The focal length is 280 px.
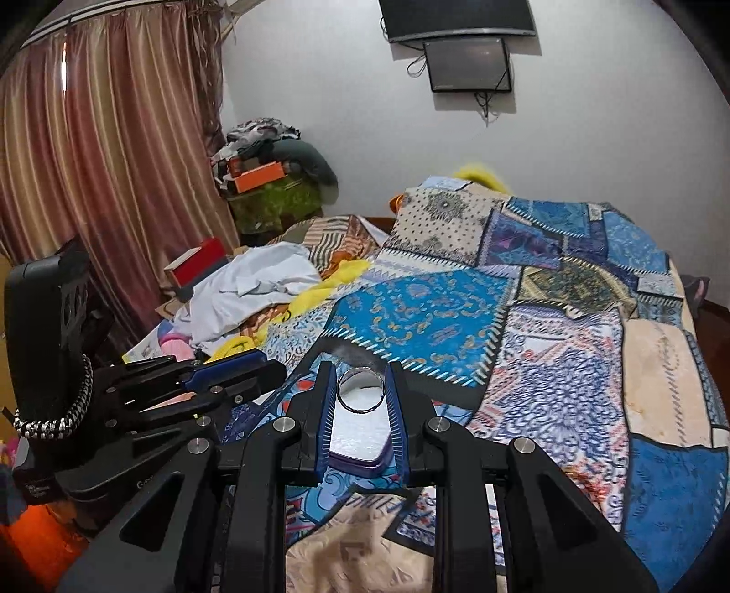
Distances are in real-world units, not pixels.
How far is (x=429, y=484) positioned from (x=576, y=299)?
44.3 centimetres

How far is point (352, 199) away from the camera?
173.9 centimetres

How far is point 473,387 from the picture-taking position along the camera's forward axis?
26.7cm

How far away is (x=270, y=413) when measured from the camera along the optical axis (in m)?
0.282

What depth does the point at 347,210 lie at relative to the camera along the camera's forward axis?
71.30 inches

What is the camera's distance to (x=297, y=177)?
61.53 inches

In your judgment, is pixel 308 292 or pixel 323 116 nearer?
pixel 308 292

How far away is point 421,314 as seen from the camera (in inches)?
14.45

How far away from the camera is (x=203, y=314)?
73.7 centimetres

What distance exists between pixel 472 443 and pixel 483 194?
74.9 centimetres

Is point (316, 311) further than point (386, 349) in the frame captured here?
Yes

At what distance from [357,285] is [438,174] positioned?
1.127 metres

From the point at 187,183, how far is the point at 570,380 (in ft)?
6.425

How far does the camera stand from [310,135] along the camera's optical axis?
1574mm

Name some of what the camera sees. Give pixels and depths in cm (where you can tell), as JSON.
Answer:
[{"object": "silver ring", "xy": [361, 390]}, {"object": "patchwork blue quilt", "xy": [429, 319], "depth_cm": 35.4}]

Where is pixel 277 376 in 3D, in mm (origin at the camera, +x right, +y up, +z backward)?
(-46, -44, -160)

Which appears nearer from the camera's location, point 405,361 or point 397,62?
point 405,361

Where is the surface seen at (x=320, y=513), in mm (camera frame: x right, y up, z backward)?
(-29, -173, -181)
